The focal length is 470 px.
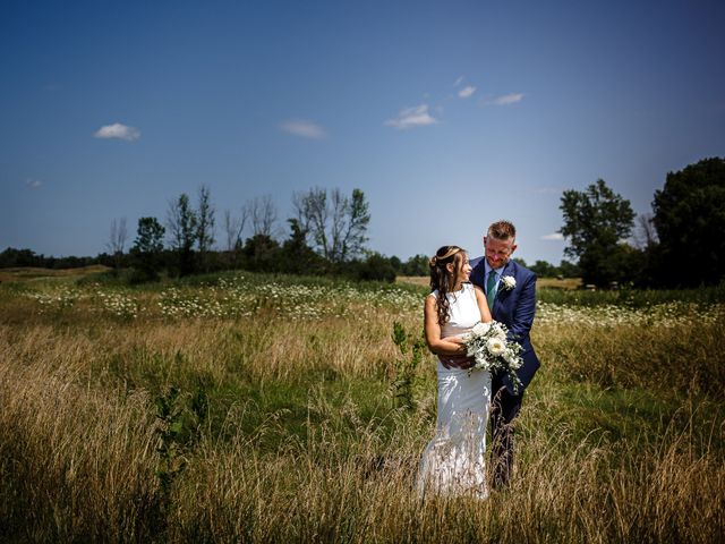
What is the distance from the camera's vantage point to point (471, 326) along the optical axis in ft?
13.2

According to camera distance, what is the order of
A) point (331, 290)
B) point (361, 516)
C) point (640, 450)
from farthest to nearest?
point (331, 290)
point (640, 450)
point (361, 516)

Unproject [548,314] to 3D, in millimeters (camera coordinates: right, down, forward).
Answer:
(6383, 1455, 15984)

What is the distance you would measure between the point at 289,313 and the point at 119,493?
10.2 meters

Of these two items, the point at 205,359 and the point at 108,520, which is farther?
the point at 205,359

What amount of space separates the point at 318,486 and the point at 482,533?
1.15 m

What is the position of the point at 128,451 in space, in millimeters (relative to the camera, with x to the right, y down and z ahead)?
(-2178, 1671, 4344)

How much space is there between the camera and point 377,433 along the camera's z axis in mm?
5551

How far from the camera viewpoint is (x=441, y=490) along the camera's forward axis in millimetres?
3430

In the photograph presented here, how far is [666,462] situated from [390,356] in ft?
17.7

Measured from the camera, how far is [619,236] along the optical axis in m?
58.7

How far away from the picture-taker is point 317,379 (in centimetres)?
783

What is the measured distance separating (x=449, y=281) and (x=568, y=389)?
467 centimetres

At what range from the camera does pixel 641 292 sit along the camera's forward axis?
24.0 meters

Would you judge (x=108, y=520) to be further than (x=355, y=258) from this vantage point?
No

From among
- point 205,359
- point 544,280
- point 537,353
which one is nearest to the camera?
point 205,359

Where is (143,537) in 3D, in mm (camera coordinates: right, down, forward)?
(-1502, 1820, 3197)

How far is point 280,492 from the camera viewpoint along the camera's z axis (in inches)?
138

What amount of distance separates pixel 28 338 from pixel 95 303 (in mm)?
8160

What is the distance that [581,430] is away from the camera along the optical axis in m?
5.37

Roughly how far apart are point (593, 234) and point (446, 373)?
62911mm

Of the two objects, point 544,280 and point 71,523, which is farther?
point 544,280

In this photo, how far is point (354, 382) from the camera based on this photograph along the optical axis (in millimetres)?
7547
